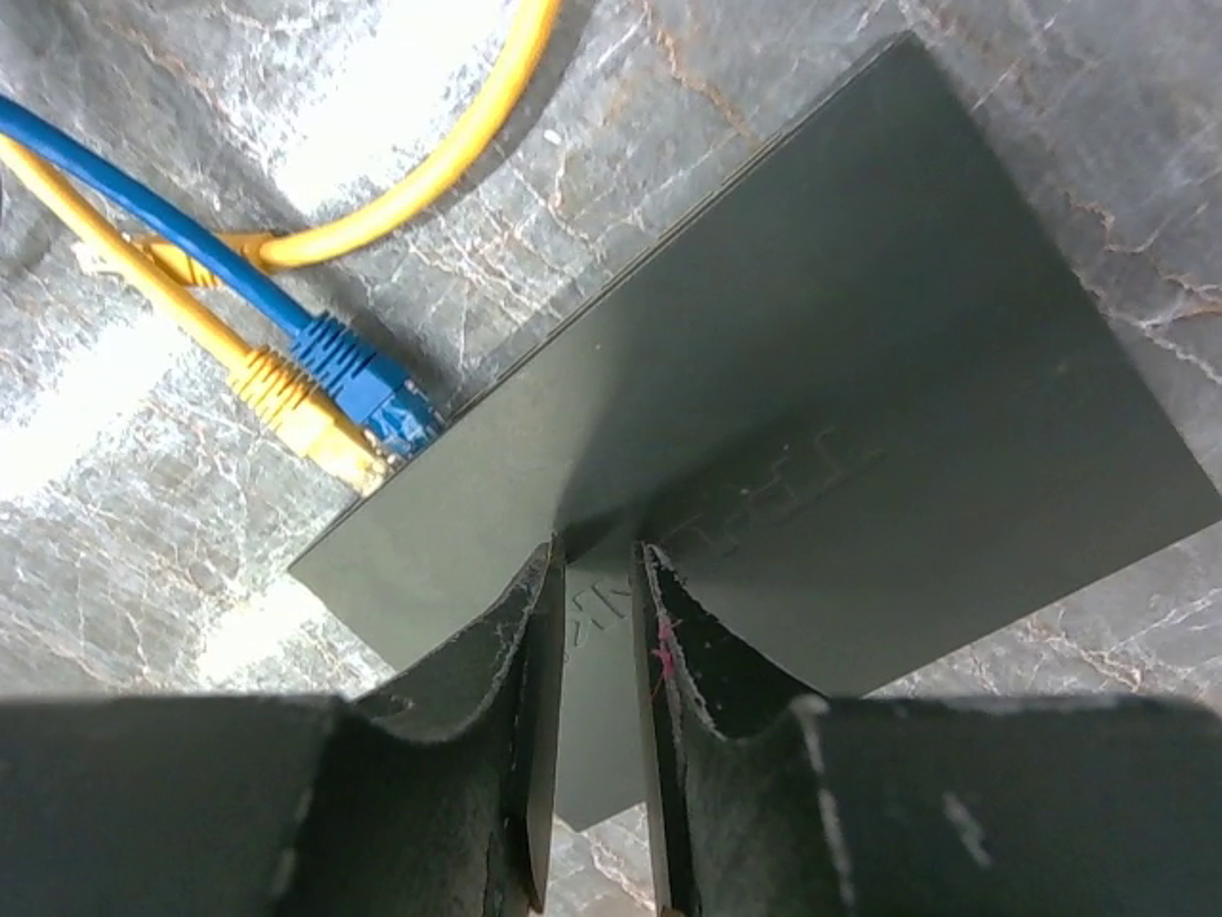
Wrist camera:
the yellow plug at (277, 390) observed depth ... 15.6 centimetres
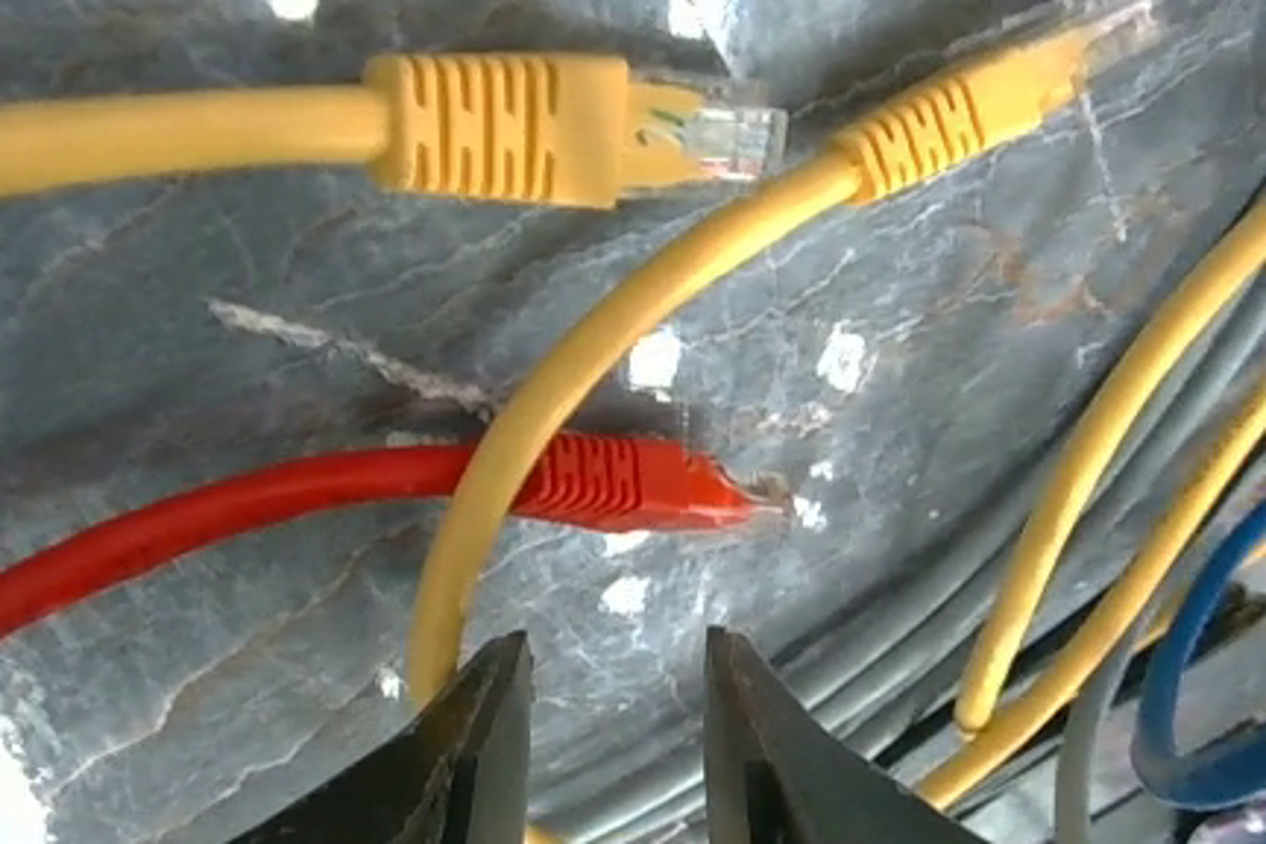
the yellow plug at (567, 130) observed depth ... 10.4 centimetres
